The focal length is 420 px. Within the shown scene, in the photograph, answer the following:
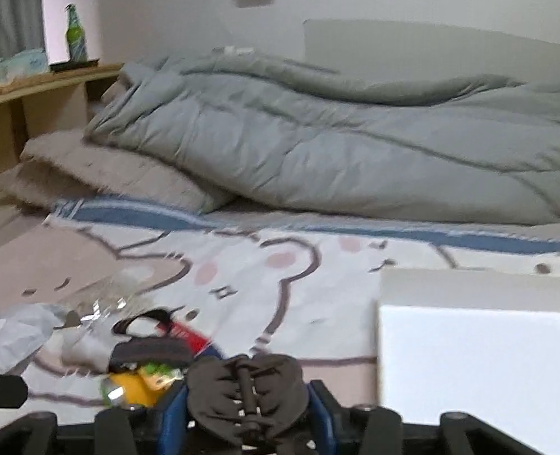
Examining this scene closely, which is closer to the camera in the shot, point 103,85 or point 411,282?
point 411,282

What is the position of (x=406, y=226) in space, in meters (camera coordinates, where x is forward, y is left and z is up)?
(0.721, -0.225, 0.006)

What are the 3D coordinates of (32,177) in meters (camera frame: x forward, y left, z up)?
(0.832, 0.559, 0.131)

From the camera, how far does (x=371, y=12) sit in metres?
1.167

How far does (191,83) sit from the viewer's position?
986mm

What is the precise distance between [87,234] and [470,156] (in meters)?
0.744

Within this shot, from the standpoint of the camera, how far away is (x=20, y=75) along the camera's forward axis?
942 mm

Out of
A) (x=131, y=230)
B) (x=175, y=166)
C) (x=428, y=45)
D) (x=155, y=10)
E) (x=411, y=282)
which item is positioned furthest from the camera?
(x=155, y=10)

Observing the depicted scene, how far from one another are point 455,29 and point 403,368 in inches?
44.98

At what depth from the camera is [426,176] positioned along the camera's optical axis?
0.765m

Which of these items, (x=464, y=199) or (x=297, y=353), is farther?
(x=464, y=199)

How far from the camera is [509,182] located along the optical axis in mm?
737

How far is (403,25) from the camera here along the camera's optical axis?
3.777 feet

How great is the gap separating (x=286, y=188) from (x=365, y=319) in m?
0.397

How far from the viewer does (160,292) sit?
1.799 ft

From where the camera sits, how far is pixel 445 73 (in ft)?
3.786

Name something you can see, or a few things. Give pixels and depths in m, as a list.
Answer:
- crinkled pouch (1, 346): 0.181 m
- yellow torch (131, 385): 0.310 m

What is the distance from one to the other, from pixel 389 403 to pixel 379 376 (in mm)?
29
